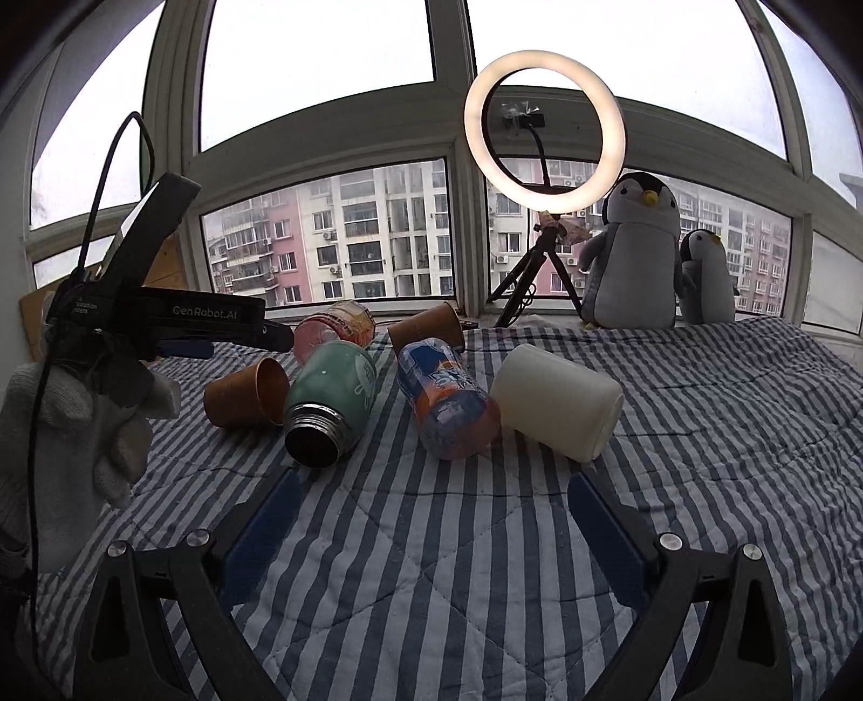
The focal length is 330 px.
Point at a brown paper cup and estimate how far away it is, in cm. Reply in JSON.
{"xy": [250, 395], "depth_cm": 28.7}
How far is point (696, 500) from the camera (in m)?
0.183
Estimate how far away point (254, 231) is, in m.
0.657
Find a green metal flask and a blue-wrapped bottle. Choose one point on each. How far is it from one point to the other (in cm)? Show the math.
Green metal flask: pixel (330, 398), depth ≈ 25.7 cm
Blue-wrapped bottle: pixel (457, 414), depth ≈ 24.6 cm
Gap across the image ≈ 10.0 cm
Depth gap = 25.7 - 24.6 = 1.1 cm
Straight-line distance = sqrt(gap across the image^2 + depth gap^2) = sqrt(10.0^2 + 1.1^2) = 10.1 cm
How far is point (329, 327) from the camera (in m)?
0.375
